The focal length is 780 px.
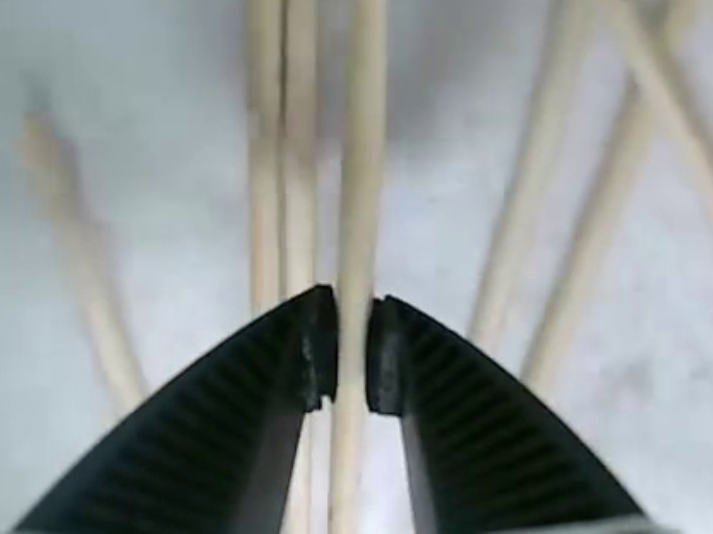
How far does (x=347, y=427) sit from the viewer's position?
15.7 centimetres

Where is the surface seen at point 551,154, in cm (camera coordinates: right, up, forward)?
(3.8, 2.2, 15.0)

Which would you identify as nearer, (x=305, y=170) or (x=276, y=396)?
(x=276, y=396)

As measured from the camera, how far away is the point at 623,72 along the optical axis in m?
0.143

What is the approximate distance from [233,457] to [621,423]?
10.9 cm

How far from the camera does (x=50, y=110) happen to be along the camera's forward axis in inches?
5.65

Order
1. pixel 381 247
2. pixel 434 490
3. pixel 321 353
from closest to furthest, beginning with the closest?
pixel 434 490 < pixel 321 353 < pixel 381 247

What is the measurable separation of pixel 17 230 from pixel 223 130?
0.045m

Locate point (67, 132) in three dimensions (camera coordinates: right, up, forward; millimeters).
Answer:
(-54, 25, 145)

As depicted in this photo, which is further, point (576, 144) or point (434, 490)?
point (576, 144)

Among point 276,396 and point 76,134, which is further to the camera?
point 76,134

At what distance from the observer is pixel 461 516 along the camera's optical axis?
0.289 feet

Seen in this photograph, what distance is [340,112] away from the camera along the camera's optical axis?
0.145 m

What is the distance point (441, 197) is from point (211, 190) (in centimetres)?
4.5

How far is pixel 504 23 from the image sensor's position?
139 mm

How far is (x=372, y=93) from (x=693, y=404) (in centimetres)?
10.2

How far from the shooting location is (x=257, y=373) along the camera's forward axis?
113 mm

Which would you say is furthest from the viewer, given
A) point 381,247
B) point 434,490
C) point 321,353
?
point 381,247

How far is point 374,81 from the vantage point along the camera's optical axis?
0.137 metres

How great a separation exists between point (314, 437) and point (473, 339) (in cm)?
4.1

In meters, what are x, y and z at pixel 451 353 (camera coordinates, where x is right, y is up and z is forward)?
(0.014, -0.013, 0.117)

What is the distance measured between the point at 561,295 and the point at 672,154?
0.036 meters

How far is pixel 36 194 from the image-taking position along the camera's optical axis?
0.493ft
